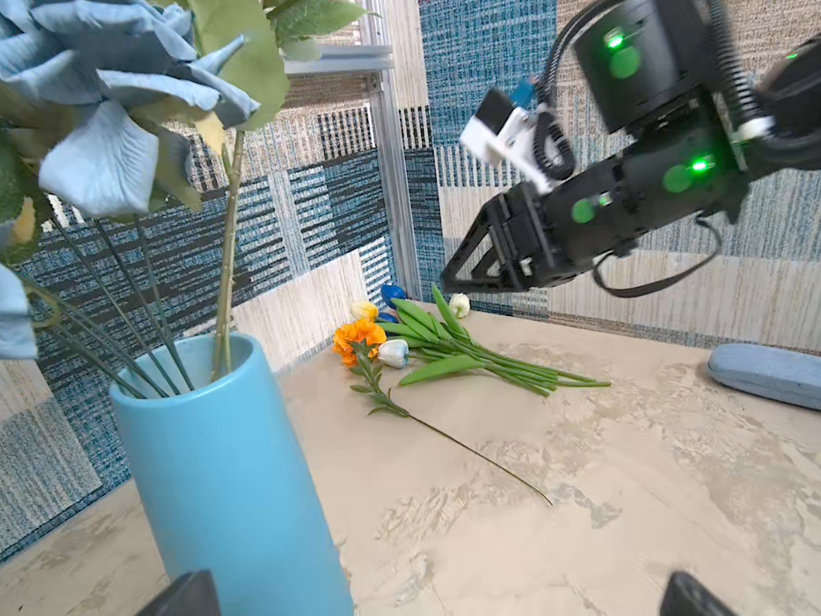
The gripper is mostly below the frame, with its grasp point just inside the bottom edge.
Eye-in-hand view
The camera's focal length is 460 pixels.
1. Looking at the image, how far left or right of the fingertips is the blue vase seen at x=220, y=470 in meters? Roughly is fine. Number only. Count right as positive.
-0.10
2. Given the gripper's current pointing direction, how far ahead of the fingertips is the blue vase seen at x=220, y=470 in meters? Roughly is fine. Number only.
0.11
